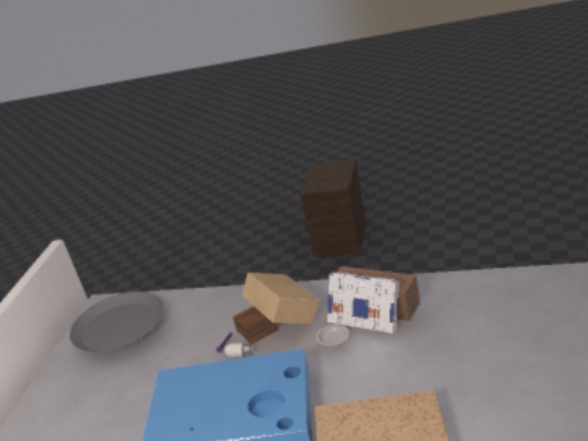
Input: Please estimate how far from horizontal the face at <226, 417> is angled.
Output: 0°
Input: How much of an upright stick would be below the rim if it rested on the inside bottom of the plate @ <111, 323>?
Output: 14 mm
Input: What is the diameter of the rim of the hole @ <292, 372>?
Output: 24 mm
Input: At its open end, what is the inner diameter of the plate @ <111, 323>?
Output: 167 mm
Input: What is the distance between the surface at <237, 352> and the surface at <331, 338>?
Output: 142 mm
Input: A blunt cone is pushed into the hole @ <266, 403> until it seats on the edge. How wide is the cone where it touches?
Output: 50 mm
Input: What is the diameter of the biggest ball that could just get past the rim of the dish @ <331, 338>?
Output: 42 mm
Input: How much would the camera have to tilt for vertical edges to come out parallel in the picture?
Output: 28°
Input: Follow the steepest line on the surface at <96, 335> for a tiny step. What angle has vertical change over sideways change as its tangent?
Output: 0°
